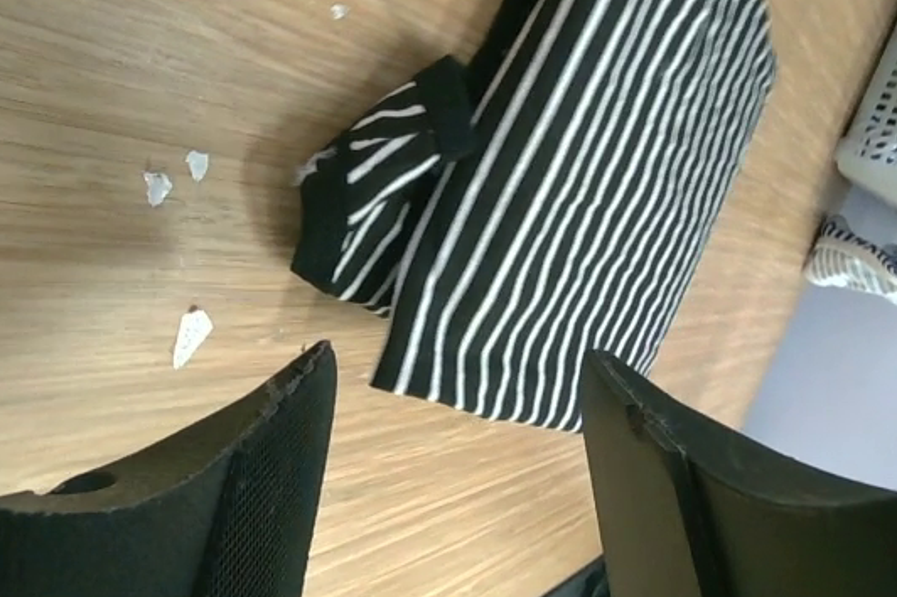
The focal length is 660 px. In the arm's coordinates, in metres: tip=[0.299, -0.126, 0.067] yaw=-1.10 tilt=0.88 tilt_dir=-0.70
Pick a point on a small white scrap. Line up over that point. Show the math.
Small white scrap: at (196, 326)
Going straight down, the gripper lands at: (335, 282)
Gap right in the picture: about -0.031 m
Gap up in the picture: about -0.006 m
Picture right, in the arm's axes = (cos(yaw), sin(yaw)) = (cos(-1.10), sin(-1.10)) = (0.454, -0.891)
Picture up, in the arm's axes = (-sin(yaw), cos(yaw)) = (0.891, 0.454)
Move = gap right * picture right + gap up * picture up = -0.031 * (0.454, -0.891) + (-0.006) * (0.891, 0.454) = (-0.019, 0.025) m
Target = tip + move = (0.299, -0.126) + (-0.019, 0.025) = (0.280, -0.101) m
Length of the move = sqrt((-0.019)^2 + 0.025^2) = 0.031 m
Lined up to begin with (within 0.02 m)? 0.031 >= 0.02, so no
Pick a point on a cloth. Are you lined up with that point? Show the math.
Cloth: at (555, 238)
Going straight down, the gripper lands at: (335, 282)
Gap right in the picture: about 0.078 m
Gap up in the picture: about -0.014 m, ignoring height (the point only appears above the landing spot because of the viewpoint)
Picture right, in the arm's axes = (cos(yaw), sin(yaw)) = (cos(-1.10), sin(-1.10)) = (0.454, -0.891)
Picture up, in the arm's axes = (-sin(yaw), cos(yaw)) = (0.891, 0.454)
Move = gap right * picture right + gap up * picture up = 0.078 * (0.454, -0.891) + (-0.014) * (0.891, 0.454) = (0.023, -0.076) m
Target = tip + move = (0.299, -0.126) + (0.023, -0.076) = (0.322, -0.202) m
Length of the move = sqrt(0.023^2 + (-0.076)^2) = 0.079 m
Lined up (within 0.02 m)? 0.079 >= 0.02, so no
